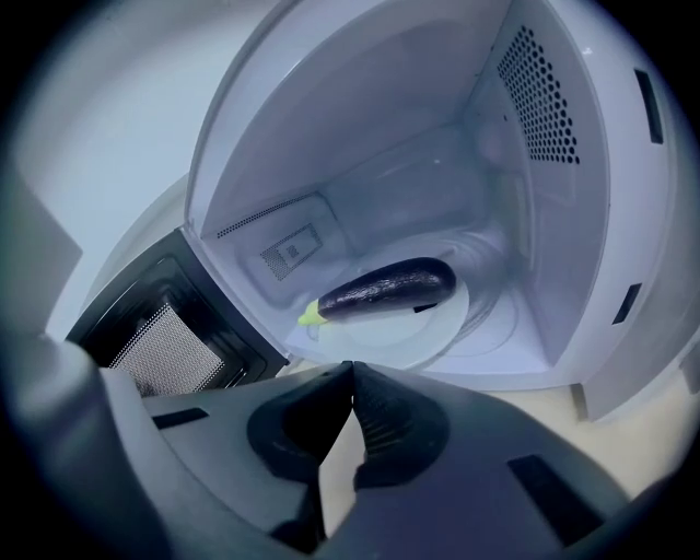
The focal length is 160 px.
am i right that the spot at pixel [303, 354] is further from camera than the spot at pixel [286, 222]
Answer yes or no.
No.

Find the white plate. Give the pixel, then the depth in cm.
[420, 335], 14.4 cm

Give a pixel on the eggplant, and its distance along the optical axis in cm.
[384, 289], 15.3 cm

